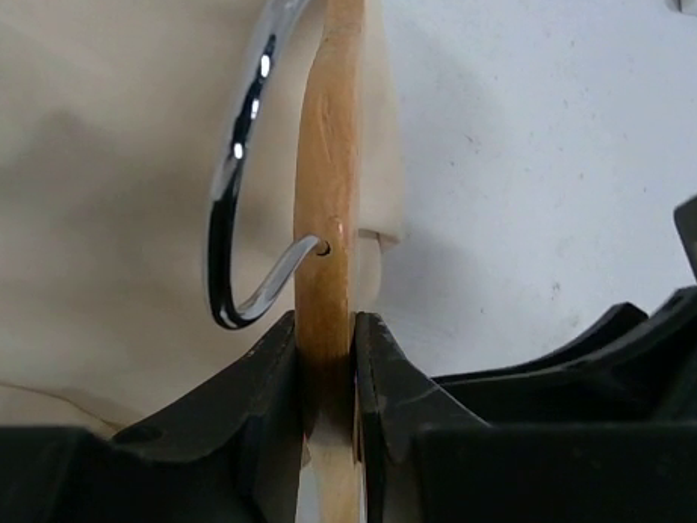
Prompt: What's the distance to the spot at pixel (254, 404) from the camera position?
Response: around 8.7 cm

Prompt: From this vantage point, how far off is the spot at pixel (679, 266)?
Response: around 47.7 cm

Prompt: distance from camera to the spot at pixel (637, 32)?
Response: around 43.2 cm

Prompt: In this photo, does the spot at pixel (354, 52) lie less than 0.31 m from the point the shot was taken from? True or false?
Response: true

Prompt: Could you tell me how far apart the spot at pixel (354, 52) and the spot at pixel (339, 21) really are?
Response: around 1.3 cm

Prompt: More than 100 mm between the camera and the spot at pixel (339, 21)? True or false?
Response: true

